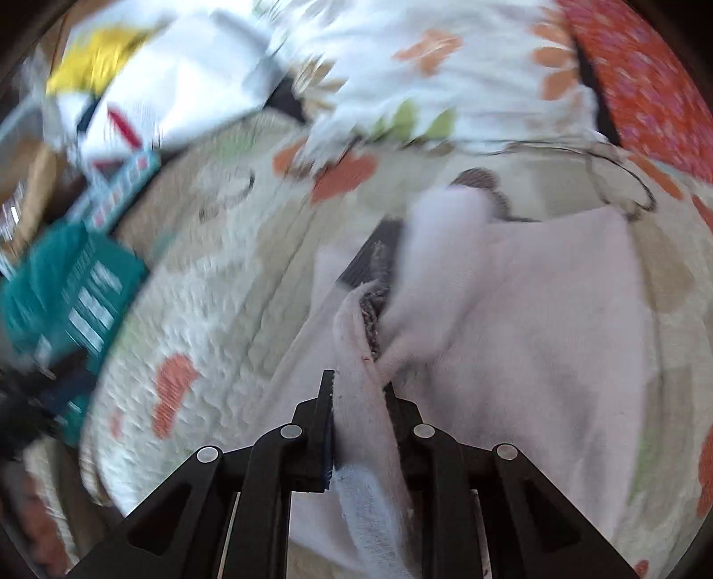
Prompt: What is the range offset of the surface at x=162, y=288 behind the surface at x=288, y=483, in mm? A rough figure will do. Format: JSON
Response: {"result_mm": 258}

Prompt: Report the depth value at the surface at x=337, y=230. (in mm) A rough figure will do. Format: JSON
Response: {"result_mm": 273}

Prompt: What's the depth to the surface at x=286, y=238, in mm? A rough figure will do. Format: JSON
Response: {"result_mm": 289}

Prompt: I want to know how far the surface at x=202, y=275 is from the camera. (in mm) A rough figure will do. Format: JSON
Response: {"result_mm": 306}

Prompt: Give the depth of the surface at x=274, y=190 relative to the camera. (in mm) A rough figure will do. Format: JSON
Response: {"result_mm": 345}

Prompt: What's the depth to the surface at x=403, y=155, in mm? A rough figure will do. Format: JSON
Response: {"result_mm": 298}

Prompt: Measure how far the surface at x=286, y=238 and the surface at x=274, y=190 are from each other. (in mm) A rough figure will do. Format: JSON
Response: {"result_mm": 109}

